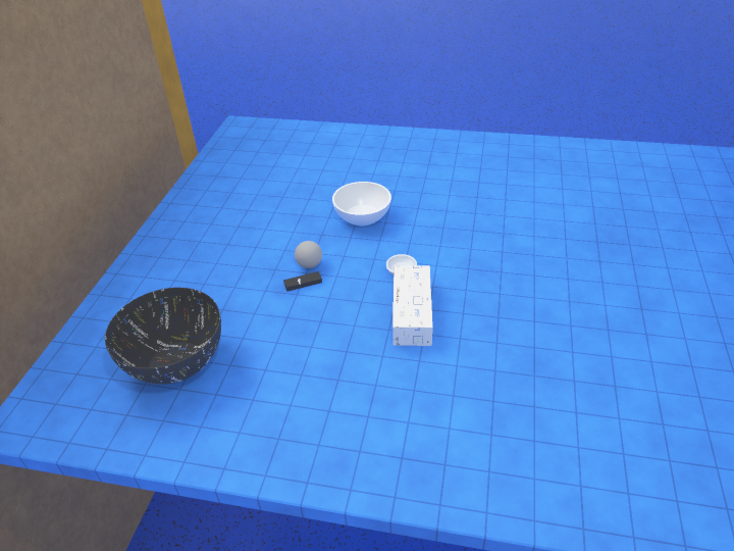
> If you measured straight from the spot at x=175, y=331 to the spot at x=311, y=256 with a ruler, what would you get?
25 centimetres.
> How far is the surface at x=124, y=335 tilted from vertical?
23°.
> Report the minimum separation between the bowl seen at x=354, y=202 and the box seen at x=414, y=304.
14 centimetres.
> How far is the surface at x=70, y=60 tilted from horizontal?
90°.
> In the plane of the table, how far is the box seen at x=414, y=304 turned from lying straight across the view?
87°.
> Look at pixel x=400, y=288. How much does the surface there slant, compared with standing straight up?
90°.
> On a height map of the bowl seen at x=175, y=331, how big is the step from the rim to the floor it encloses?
8 centimetres.
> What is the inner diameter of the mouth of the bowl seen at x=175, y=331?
16 centimetres.
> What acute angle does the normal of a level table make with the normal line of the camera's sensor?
49°.
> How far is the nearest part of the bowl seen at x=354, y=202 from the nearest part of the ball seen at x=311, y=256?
9 centimetres.
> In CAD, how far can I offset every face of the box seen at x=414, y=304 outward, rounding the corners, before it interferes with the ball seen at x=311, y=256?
13 centimetres.
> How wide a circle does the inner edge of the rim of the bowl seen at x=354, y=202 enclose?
10 centimetres.
